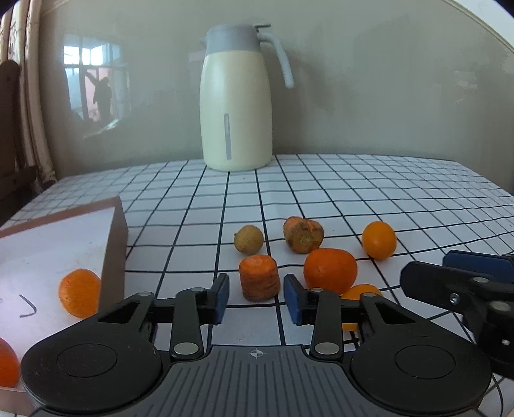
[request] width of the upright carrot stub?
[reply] 0.027m
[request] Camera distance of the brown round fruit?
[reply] 0.209m
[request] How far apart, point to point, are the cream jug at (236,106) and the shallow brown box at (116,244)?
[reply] 0.290m
